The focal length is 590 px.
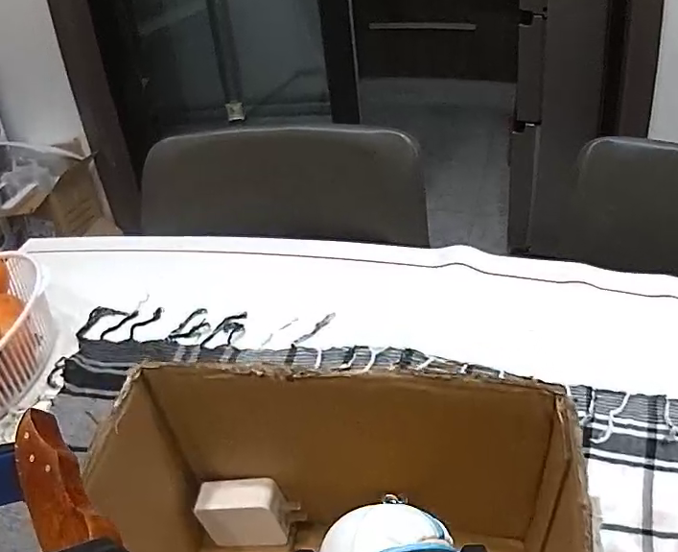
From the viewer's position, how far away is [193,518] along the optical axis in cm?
36.2

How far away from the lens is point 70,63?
1568 millimetres

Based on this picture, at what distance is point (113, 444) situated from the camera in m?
0.283

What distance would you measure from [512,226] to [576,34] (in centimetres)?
65.2

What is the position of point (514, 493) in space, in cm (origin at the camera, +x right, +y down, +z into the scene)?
(10.2, 12.4, 31.5)

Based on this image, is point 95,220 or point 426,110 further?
point 426,110

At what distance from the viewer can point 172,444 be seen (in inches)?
13.50

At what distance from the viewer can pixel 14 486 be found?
0.494 ft

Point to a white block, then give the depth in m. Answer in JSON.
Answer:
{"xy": [243, 512], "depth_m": 0.339}

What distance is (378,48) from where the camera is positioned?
325.2 cm

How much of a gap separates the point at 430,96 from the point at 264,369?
3.084 metres

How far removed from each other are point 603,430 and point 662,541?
0.343ft

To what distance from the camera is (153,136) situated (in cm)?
180.2

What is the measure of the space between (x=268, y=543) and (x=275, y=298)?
289 millimetres

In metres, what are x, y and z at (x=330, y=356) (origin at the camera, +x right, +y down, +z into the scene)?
(-0.008, 0.070, 0.515)

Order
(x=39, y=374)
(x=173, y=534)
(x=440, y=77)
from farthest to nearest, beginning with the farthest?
1. (x=440, y=77)
2. (x=39, y=374)
3. (x=173, y=534)

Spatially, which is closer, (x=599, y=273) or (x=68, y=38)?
(x=599, y=273)

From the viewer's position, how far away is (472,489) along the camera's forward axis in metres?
0.320

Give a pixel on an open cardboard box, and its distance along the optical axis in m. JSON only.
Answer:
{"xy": [573, 512], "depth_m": 0.219}
